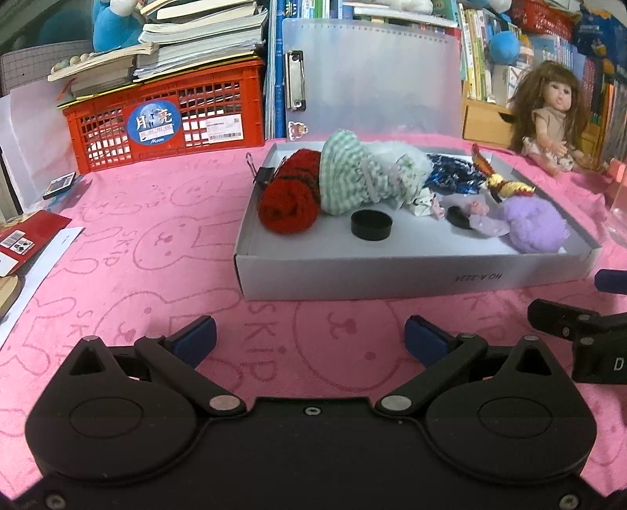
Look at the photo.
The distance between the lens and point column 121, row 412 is 47 millimeters.
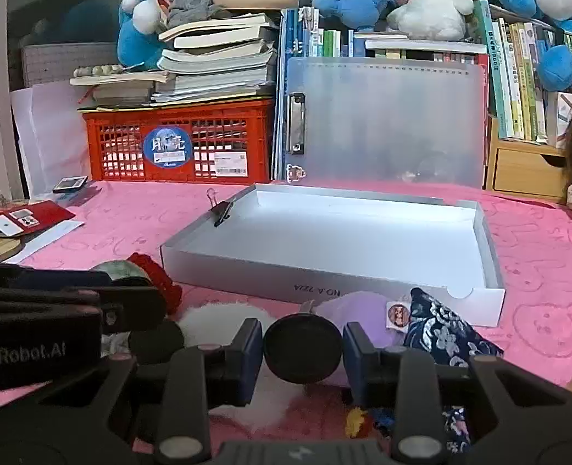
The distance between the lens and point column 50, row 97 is 637 millimeters.
